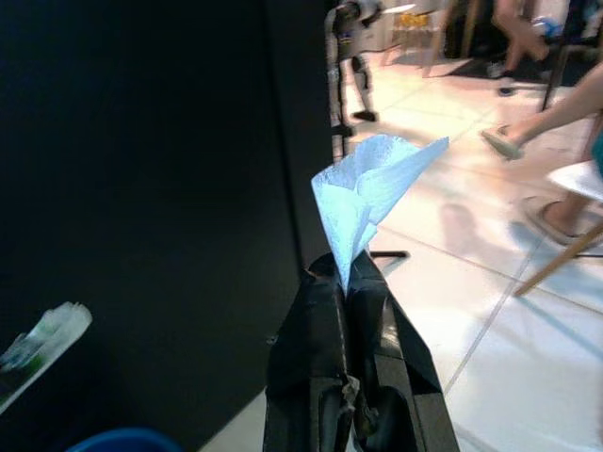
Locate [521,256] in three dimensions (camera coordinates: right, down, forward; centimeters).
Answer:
(65.7, 10.9, 114.3)

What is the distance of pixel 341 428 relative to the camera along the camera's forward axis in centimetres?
6.1

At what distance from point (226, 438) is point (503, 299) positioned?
0.774 m

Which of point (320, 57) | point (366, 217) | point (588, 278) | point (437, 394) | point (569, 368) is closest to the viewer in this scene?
point (437, 394)

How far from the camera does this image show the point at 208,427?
0.802 m

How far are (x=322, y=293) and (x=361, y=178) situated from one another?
0.038 m

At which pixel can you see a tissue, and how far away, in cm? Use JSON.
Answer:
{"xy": [373, 187], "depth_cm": 10.0}

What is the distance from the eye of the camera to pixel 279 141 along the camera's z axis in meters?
0.660

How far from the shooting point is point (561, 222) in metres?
1.158

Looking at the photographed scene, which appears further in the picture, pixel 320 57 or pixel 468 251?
pixel 468 251

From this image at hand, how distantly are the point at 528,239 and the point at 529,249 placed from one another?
0.043 meters

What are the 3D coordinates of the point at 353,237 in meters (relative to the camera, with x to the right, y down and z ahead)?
(0.012, 0.004, 0.088)

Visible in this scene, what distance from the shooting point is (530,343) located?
0.913 metres

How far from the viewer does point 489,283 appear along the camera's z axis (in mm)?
1069

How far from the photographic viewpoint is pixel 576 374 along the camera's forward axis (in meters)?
0.846

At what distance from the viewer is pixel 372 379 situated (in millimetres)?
64

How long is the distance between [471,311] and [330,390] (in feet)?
3.482

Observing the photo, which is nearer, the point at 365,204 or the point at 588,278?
the point at 365,204

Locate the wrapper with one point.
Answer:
(42,343)
